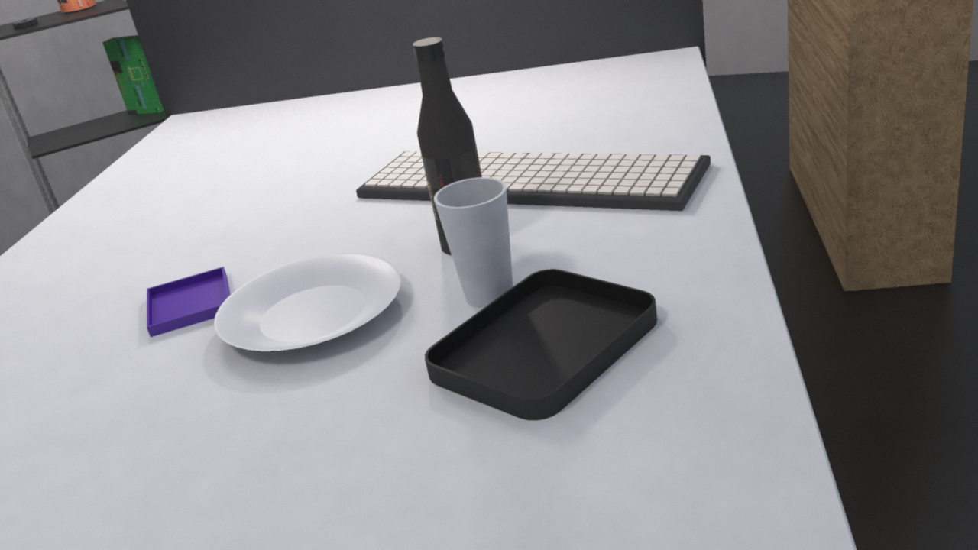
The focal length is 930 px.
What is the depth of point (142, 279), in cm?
110.5
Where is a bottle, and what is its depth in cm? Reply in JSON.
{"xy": [442, 127], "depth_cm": 95.4}
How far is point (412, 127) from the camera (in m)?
1.439
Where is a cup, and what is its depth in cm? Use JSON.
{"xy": [477, 236], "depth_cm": 86.6}
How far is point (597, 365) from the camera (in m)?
0.772
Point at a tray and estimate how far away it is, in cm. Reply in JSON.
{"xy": [541, 342], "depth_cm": 83.4}
